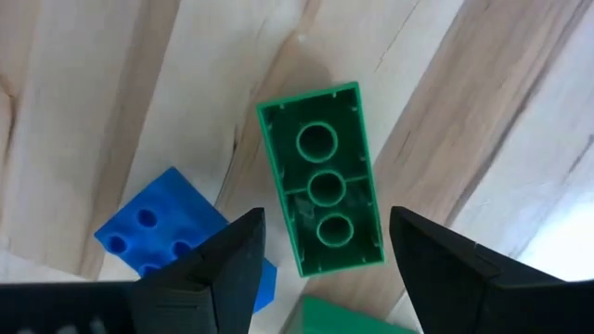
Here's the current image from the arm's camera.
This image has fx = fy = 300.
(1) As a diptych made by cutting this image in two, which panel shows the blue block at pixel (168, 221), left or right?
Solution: Left
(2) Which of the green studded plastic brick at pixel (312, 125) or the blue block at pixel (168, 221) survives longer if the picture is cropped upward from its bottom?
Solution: The green studded plastic brick
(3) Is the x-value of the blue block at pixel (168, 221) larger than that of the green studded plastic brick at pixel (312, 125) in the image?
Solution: No
